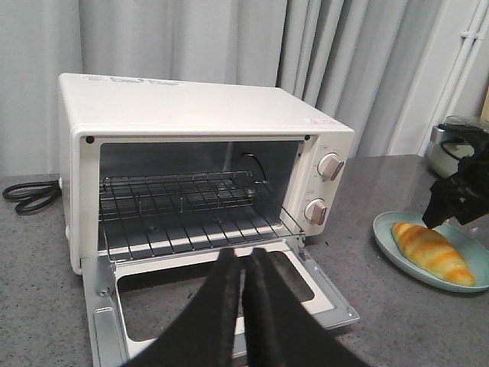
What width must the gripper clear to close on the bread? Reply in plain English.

The width of the bread is 0.062 metres.

